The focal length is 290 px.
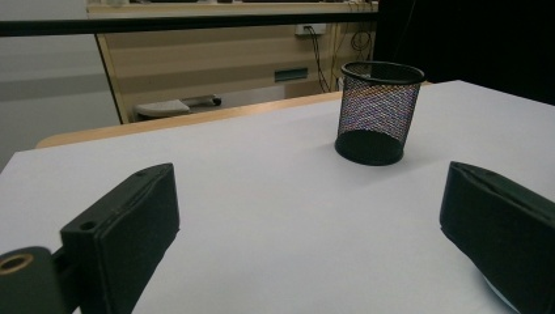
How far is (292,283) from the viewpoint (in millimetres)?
192

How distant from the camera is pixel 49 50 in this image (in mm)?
1088

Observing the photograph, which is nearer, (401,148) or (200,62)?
(401,148)

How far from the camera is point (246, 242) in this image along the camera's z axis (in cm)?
22.4

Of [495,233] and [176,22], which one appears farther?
[176,22]

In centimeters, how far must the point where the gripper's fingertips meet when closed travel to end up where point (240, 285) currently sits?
11.6

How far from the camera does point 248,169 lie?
12.43 inches

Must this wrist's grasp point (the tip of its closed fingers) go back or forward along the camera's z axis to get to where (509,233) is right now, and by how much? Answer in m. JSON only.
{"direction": "back", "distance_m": 0.045}

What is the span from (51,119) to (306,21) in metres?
1.155

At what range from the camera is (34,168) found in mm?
314

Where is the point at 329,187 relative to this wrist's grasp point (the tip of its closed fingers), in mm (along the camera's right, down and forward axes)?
(42, 23, 174)

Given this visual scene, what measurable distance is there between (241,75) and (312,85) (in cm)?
45.7

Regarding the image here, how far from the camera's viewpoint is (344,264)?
20.5cm

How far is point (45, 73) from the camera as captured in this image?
1116mm

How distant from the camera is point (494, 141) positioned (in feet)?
1.238

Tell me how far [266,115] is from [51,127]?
3.993 feet

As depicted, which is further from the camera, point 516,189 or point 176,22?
point 176,22

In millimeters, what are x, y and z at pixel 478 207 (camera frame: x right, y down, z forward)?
(55, 14, 78)

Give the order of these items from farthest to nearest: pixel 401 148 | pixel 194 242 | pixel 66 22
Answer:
1. pixel 66 22
2. pixel 401 148
3. pixel 194 242

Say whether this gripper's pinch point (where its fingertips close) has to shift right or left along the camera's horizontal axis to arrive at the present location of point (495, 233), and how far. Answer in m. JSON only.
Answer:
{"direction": "right", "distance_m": 0.047}

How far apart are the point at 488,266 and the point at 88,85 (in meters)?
1.453

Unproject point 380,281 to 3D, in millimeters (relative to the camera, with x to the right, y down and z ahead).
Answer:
(70, 85, 193)

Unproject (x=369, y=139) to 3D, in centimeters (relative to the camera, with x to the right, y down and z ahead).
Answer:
(10.0, -2.0, 31.1)

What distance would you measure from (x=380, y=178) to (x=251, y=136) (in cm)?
17.5

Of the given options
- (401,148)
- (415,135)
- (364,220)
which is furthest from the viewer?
(415,135)

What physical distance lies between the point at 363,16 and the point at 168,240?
56.93 inches

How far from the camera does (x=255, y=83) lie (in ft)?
5.143
